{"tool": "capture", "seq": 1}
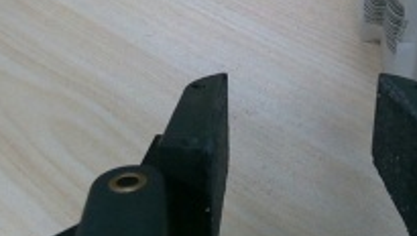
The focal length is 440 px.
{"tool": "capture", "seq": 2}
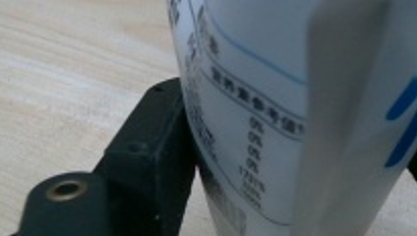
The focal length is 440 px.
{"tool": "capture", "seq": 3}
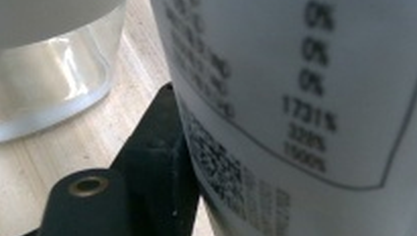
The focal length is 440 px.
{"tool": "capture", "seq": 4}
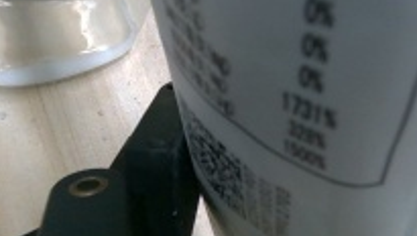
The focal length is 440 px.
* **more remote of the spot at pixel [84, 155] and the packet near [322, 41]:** the spot at pixel [84, 155]
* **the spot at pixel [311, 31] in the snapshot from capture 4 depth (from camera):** 1.7 in
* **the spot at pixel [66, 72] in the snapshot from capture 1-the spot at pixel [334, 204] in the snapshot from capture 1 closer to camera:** the spot at pixel [334, 204] in the snapshot from capture 1
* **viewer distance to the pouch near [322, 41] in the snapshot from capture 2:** 1.7 in
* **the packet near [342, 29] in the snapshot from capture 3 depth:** 1.6 in
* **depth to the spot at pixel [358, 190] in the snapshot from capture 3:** 2.1 in
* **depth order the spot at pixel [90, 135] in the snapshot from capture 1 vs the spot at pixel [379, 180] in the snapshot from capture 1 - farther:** the spot at pixel [90, 135] in the snapshot from capture 1
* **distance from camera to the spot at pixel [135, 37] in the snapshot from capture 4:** 8.0 in
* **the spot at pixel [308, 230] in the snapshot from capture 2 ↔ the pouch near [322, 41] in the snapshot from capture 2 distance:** 1.4 in
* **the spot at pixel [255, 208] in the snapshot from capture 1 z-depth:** 5.9 in
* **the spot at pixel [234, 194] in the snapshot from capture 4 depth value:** 2.8 in
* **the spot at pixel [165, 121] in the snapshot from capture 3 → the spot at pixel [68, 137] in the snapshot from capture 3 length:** 4.9 in
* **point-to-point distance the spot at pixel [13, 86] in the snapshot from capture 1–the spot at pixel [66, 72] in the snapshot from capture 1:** 0.8 in
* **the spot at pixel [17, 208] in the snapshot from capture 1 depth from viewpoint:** 6.4 in
